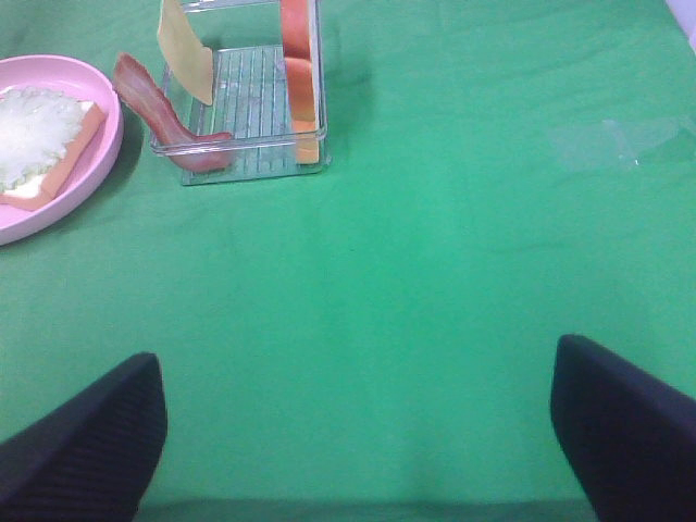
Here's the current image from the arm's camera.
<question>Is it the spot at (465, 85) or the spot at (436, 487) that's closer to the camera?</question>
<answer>the spot at (436, 487)</answer>
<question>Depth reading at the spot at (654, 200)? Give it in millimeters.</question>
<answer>roughly 397mm</answer>
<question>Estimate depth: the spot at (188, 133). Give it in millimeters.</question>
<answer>roughly 423mm</answer>
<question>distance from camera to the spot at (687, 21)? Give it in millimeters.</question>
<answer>roughly 503mm</answer>
